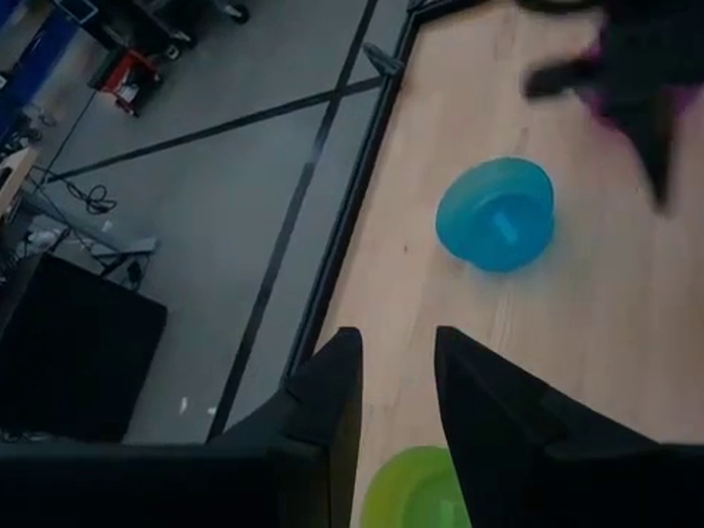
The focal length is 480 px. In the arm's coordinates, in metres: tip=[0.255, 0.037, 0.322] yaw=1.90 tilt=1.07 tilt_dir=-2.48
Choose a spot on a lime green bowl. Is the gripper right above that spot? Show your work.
Lime green bowl: pixel (412, 496)
Going straight down, the gripper lands at: (611, 524)
Offset right in the picture ≈ -0.153 m
Offset up in the picture ≈ 0.034 m
Picture right, in the arm's axes = (cos(yaw), sin(yaw)) = (cos(1.90), sin(1.90)) = (-0.323, 0.946)
Picture up, in the arm's axes = (-sin(yaw), cos(yaw)) = (-0.946, -0.323)
Move = offset right × picture right + offset up × picture up = -0.153 × (-0.323, 0.946) + 0.034 × (-0.946, -0.323) = (0.017, -0.156) m
Goal = tip + move = (0.255, 0.037) + (0.017, -0.156) = (0.272, -0.119) m
Length of the move = √(0.017² + (-0.156)²) = 0.157 m
Lined up (within 0.02 m)? 0.157 ≥ 0.02, so no
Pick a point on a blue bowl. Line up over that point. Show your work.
Blue bowl: pixel (495, 222)
Going straight down, the gripper lands at: (611, 524)
Offset right in the picture ≈ -0.030 m
Offset up in the picture ≈ 0.285 m
Picture right, in the arm's axes = (cos(yaw), sin(yaw)) = (cos(1.90), sin(1.90)) = (-0.323, 0.946)
Picture up, in the arm's axes = (-sin(yaw), cos(yaw)) = (-0.946, -0.323)
Move = offset right × picture right + offset up × picture up = -0.030 × (-0.323, 0.946) + 0.285 × (-0.946, -0.323) = (-0.260, -0.120) m
Goal = tip + move = (0.255, 0.037) + (-0.260, -0.120) = (-0.005, -0.083) m
Length of the move = √((-0.260)² + (-0.120)²) = 0.286 m
Already lined up (within 0.02 m)? 0.286 ≥ 0.02, so no
